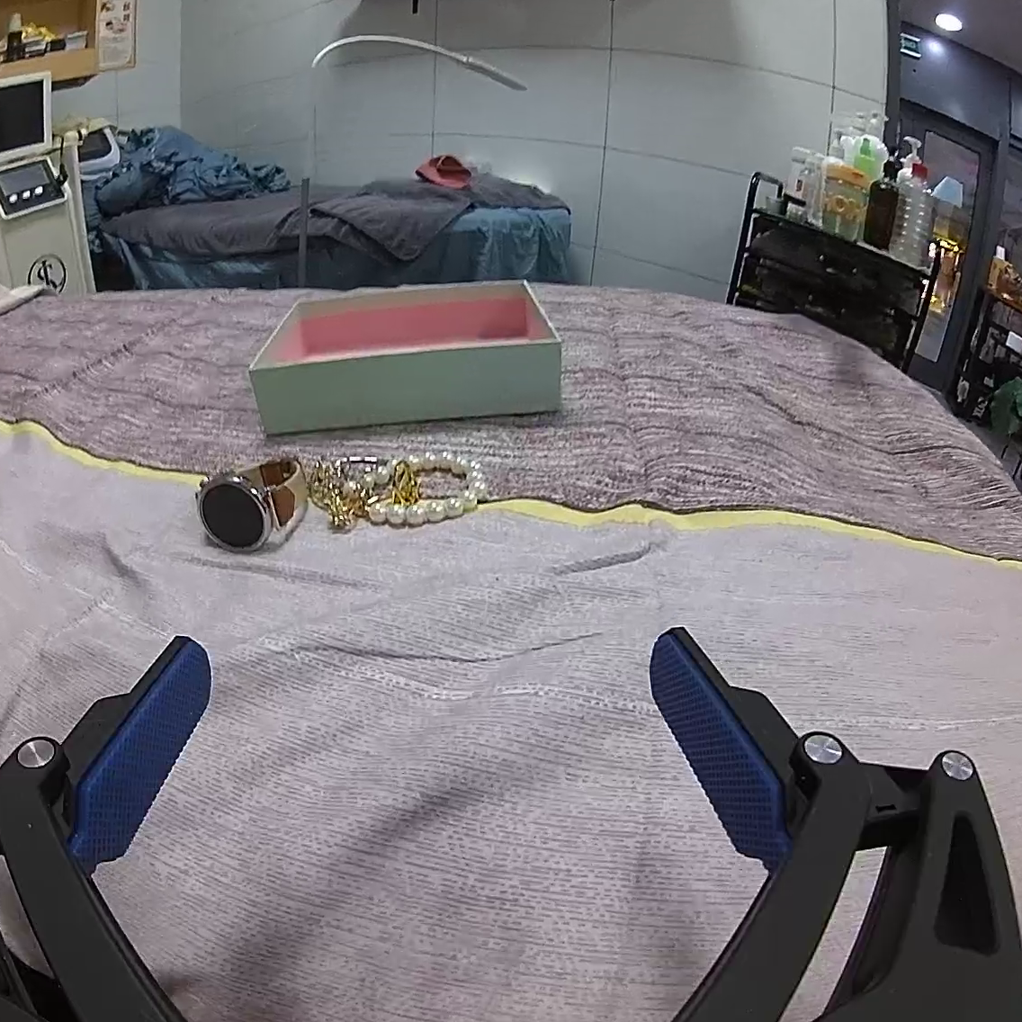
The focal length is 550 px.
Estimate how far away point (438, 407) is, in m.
0.348
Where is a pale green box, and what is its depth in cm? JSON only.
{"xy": [309, 386], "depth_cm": 33.9}
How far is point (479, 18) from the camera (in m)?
1.230
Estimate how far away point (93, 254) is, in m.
1.668
